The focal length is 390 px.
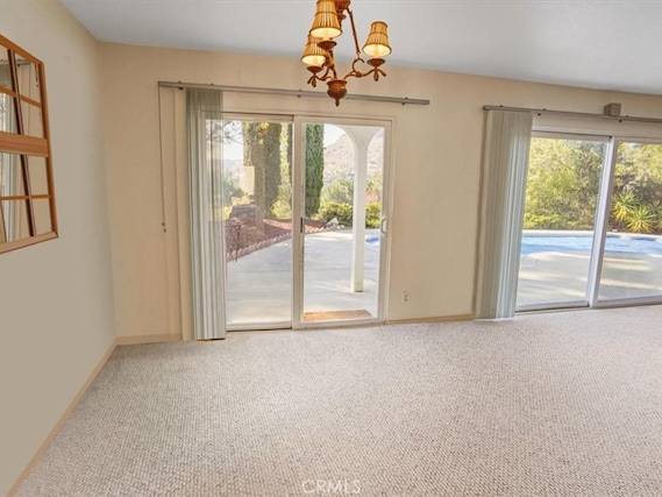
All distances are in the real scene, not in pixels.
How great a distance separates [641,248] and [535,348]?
2.52 metres

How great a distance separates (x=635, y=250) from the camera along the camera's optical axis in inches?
186

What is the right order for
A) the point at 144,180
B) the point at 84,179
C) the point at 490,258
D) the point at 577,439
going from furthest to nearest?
1. the point at 490,258
2. the point at 144,180
3. the point at 84,179
4. the point at 577,439

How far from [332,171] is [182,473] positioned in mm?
2664

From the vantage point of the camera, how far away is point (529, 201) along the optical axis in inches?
166

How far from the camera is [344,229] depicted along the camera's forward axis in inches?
157

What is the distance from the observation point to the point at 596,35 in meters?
2.73

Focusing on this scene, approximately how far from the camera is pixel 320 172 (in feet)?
11.9

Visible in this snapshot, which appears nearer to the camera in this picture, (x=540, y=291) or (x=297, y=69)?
(x=297, y=69)

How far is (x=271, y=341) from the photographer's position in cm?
342

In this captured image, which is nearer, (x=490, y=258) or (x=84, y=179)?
(x=84, y=179)

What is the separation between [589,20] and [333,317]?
3.01 metres

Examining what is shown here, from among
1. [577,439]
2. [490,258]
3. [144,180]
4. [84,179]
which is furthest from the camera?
[490,258]

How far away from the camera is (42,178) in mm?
2010

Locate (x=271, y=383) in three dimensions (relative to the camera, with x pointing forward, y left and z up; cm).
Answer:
(272, 41, -93)

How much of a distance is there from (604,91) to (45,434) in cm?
545

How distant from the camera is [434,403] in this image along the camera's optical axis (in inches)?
98.8

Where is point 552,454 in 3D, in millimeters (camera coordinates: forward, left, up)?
(2051, -1142, -1064)

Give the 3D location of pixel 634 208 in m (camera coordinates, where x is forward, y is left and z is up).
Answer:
(4.55, -3.47, 0.45)

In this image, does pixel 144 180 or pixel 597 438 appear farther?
pixel 144 180

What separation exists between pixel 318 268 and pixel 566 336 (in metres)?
2.42

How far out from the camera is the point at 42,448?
77.4 inches

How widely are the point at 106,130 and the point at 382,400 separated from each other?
9.38ft
